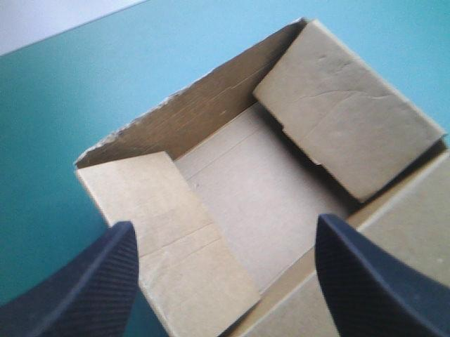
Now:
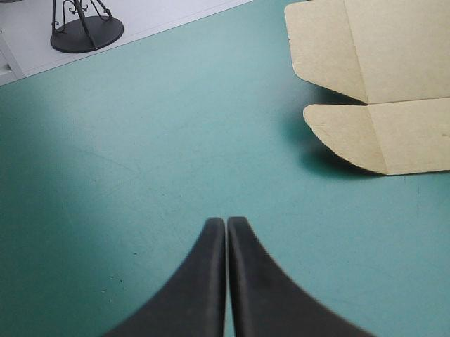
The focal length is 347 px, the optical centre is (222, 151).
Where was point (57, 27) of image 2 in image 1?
out of view
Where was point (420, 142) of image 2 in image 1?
out of view
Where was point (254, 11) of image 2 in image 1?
out of view
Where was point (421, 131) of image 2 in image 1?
out of view
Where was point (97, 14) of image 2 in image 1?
out of view
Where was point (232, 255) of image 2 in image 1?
on the gripper
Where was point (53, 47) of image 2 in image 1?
out of view
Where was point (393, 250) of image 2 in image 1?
out of view
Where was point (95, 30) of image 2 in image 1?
out of view
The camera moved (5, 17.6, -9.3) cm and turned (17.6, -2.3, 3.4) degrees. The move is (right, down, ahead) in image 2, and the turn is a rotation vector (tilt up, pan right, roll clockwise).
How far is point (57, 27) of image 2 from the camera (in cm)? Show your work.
Match in image 1: out of view, so can't triangulate
Depth ≈ 280.2 cm
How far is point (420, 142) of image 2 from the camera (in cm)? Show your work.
Match in image 1: out of view, so can't triangulate
Depth ≈ 42.3 cm
